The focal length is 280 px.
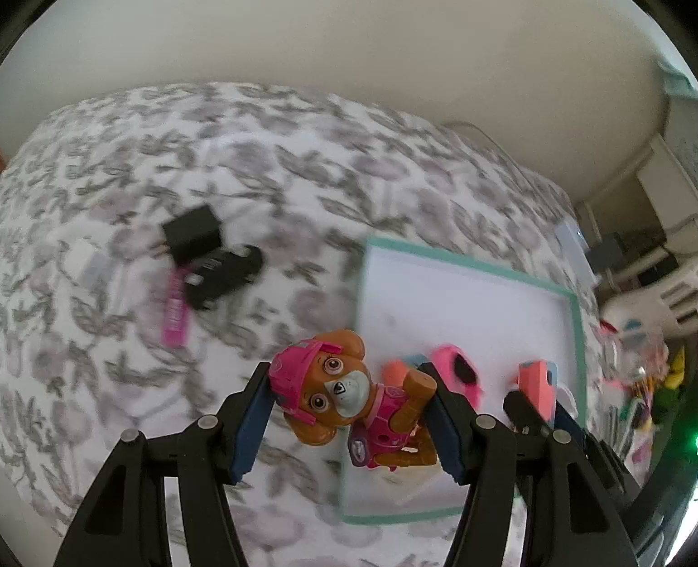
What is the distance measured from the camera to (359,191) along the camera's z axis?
283 mm

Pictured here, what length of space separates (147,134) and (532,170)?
24.84 inches

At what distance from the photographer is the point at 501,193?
1.129 feet

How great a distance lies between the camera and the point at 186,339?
0.194 m

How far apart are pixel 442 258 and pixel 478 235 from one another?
0.296ft

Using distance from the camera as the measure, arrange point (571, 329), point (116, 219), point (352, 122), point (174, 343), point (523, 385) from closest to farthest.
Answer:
1. point (523, 385)
2. point (174, 343)
3. point (116, 219)
4. point (571, 329)
5. point (352, 122)

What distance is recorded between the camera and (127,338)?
7.10 inches

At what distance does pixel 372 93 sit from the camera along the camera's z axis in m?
0.373

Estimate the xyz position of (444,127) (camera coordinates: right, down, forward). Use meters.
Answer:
(0.154, -0.251, 0.379)

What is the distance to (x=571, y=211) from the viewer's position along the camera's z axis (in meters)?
0.394

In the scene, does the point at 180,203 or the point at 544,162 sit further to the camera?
the point at 544,162

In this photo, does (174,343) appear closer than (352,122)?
Yes

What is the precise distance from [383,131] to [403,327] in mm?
266

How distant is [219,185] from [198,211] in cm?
5.8

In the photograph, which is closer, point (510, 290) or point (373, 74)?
point (510, 290)

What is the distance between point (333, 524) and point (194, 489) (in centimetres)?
18.5

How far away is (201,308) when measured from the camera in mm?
203

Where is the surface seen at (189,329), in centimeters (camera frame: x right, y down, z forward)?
(-13.0, 3.6, 19.8)

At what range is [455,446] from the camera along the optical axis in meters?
0.065

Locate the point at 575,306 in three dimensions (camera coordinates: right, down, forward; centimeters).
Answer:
(28.9, 2.5, 26.8)

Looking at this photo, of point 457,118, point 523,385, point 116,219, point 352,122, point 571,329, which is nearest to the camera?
point 523,385

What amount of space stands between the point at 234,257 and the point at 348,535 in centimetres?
24.2

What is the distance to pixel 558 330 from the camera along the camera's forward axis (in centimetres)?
27.4
